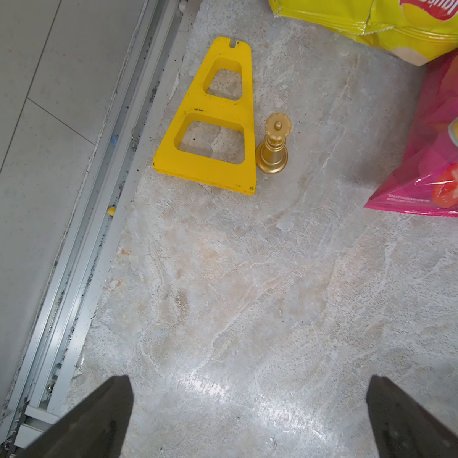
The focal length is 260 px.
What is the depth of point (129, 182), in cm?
26.3
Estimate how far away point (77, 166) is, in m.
0.266
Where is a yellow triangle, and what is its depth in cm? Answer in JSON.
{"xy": [215, 106], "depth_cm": 23.6}
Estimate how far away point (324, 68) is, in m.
0.251
